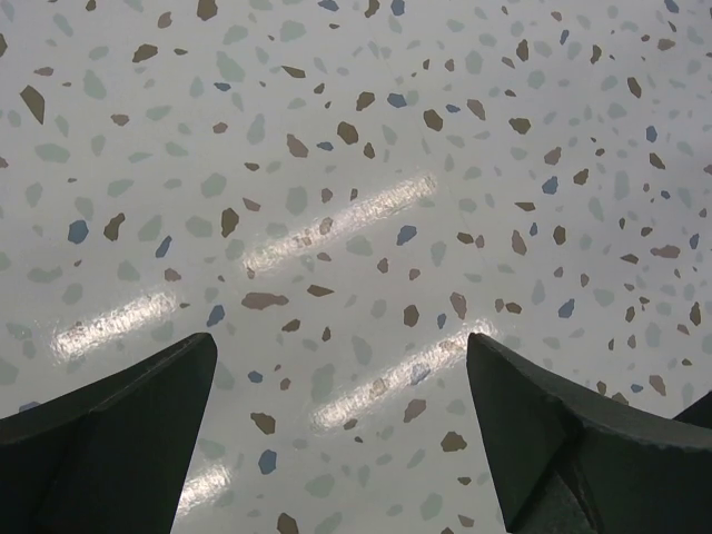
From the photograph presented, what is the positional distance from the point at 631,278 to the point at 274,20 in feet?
1.173

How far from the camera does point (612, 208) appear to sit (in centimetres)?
37.1

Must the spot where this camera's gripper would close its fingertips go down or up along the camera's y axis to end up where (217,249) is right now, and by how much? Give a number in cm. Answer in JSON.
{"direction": "up", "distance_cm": 3.9}

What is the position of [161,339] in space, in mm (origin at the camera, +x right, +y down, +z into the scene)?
(-132, 45, 283)

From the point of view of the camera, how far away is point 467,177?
1.130 ft

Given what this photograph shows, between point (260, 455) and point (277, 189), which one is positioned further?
point (277, 189)

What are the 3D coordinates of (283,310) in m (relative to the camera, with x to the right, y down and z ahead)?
(-0.056, 0.028, 0.302)

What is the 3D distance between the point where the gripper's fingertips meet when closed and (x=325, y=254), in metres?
0.170

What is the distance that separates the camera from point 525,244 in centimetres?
34.9

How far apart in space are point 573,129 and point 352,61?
0.650 ft

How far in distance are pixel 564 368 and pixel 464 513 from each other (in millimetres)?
134

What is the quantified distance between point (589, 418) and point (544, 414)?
0.011m

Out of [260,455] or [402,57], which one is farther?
[402,57]

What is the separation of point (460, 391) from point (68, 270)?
11.03 inches

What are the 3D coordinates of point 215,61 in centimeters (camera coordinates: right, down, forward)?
(-10.8, -15.2, 31.3)

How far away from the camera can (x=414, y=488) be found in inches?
12.05

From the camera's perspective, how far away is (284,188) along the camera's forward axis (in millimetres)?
312

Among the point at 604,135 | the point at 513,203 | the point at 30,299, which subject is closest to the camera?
the point at 30,299

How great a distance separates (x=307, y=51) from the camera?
0.329 metres

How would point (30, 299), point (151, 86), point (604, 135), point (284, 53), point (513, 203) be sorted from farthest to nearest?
1. point (604, 135)
2. point (513, 203)
3. point (284, 53)
4. point (151, 86)
5. point (30, 299)

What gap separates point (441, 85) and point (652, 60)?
218 mm

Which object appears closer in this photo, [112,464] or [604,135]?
[112,464]

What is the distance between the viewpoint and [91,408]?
8.3cm

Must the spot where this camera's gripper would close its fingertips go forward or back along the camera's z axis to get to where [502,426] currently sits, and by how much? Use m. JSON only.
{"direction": "back", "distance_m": 0.036}

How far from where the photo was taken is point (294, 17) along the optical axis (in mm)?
329

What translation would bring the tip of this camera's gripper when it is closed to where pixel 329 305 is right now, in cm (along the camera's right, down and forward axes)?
(-1.6, 0.0, 16.1)

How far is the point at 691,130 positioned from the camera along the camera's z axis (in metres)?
0.400
